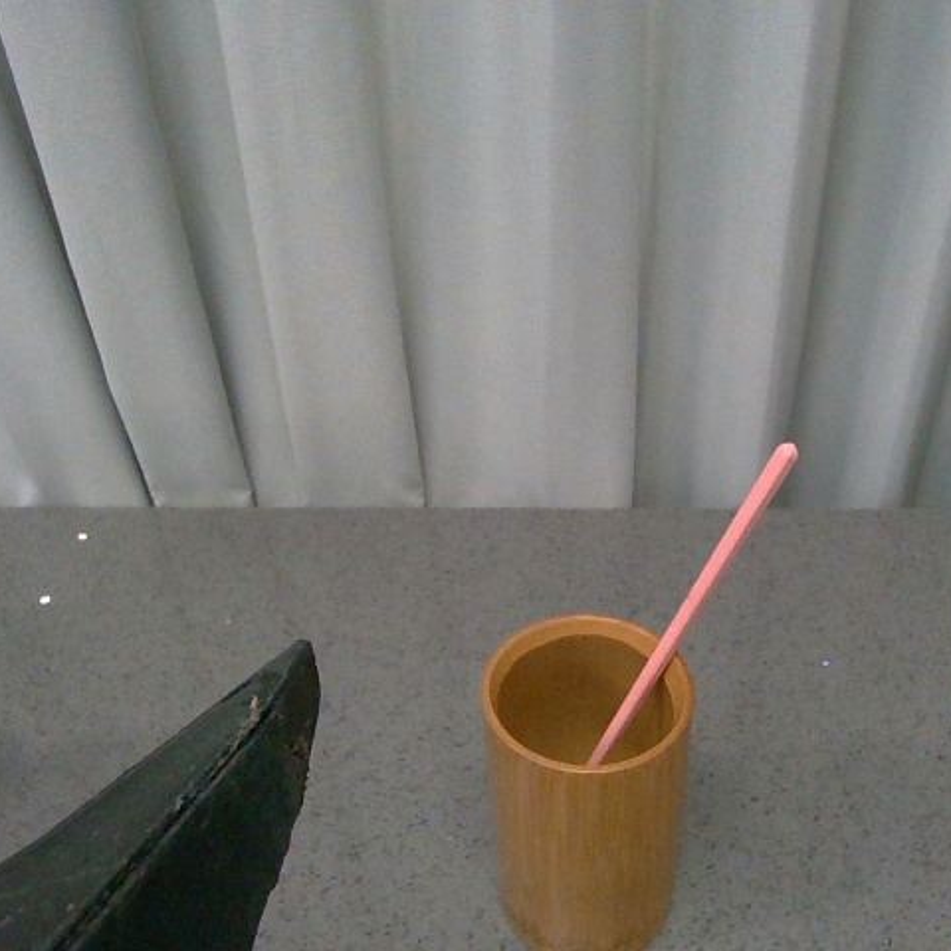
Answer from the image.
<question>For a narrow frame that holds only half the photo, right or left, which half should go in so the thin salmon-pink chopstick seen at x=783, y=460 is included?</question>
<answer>right</answer>
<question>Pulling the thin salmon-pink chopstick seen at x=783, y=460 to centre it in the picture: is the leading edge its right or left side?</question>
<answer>left</answer>
